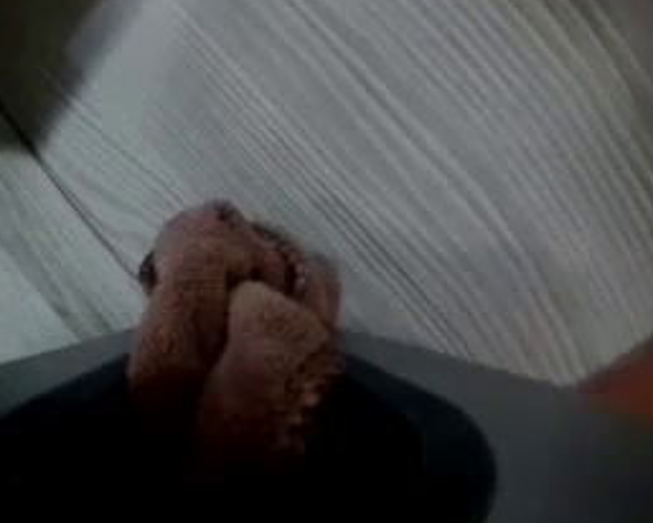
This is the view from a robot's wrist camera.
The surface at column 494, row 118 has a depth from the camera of 0.089m.
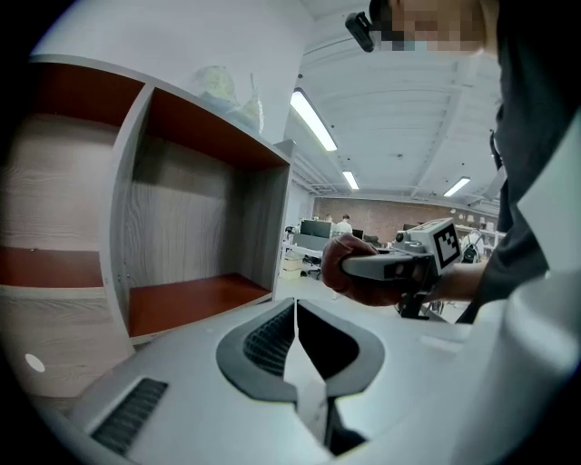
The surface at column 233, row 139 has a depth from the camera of 0.188m.
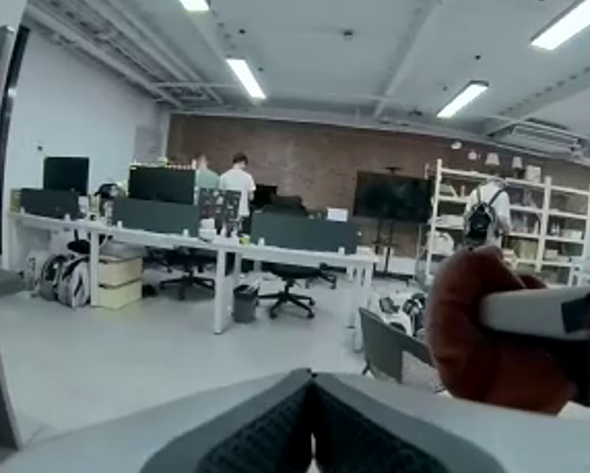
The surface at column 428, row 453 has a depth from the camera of 0.058m.
